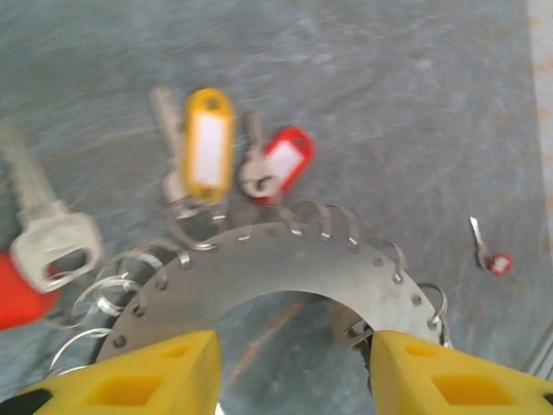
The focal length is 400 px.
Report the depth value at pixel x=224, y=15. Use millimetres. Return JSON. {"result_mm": 181}
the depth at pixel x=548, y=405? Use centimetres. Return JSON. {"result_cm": 5.9}
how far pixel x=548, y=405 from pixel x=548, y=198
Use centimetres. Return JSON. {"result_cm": 69.6}
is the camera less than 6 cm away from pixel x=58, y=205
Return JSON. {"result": false}
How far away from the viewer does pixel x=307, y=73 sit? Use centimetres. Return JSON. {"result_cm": 21.9}
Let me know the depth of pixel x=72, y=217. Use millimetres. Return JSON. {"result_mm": 135}
